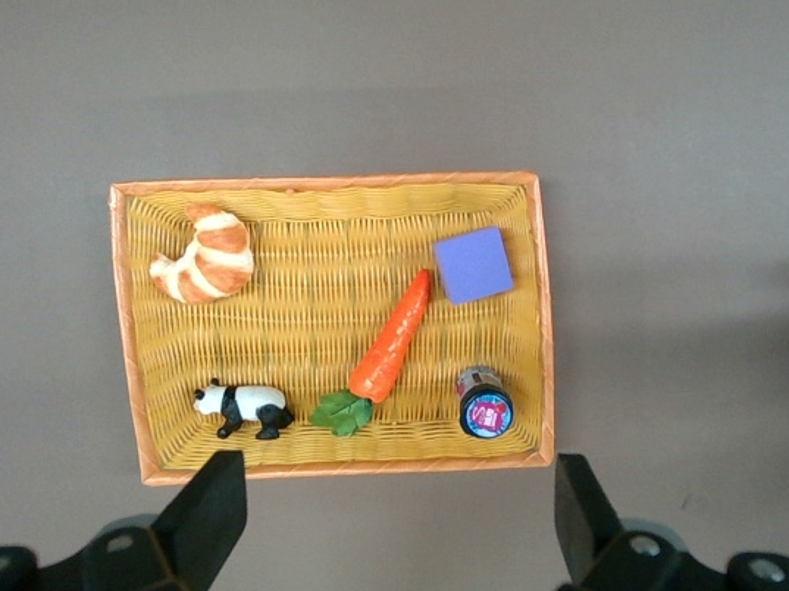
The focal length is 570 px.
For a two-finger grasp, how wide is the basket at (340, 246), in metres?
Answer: 0.277 metres.
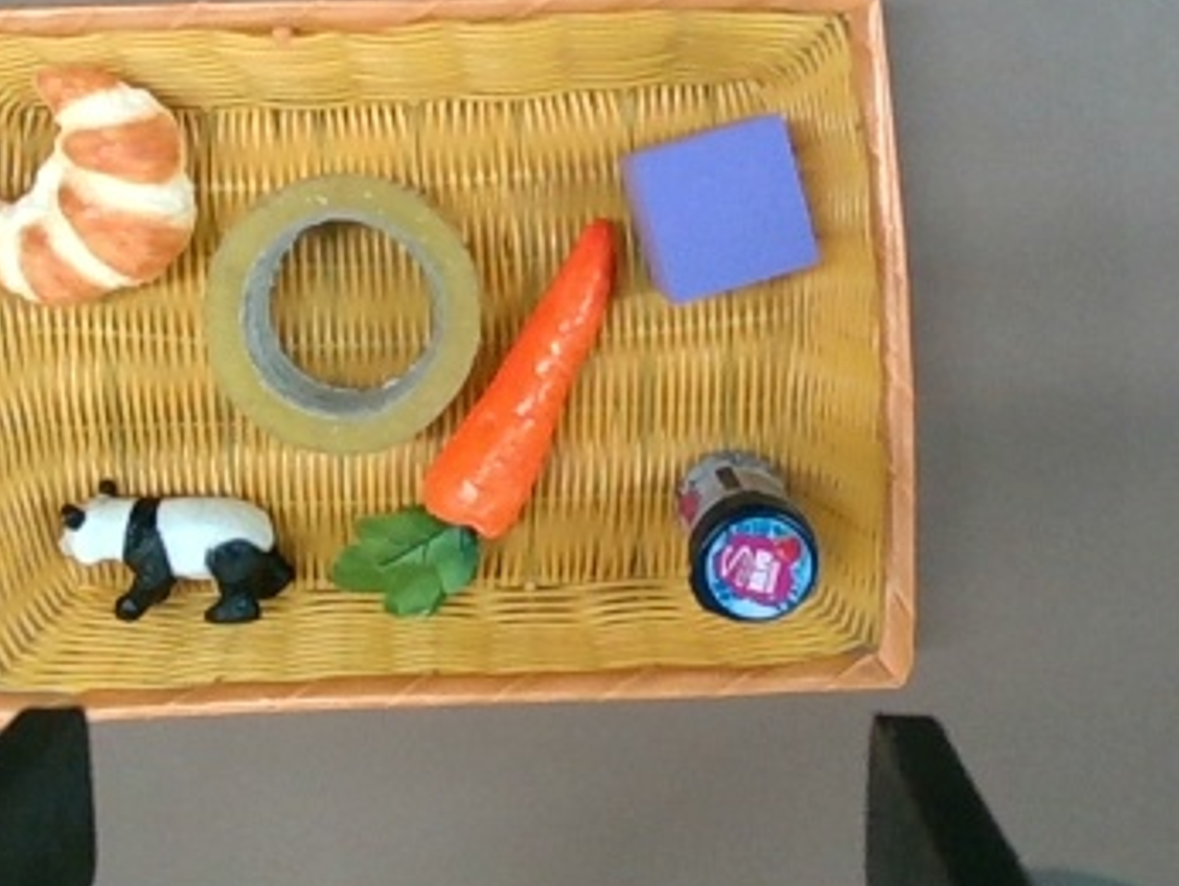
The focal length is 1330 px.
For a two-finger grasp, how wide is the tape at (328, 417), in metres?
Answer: 0.108 metres.
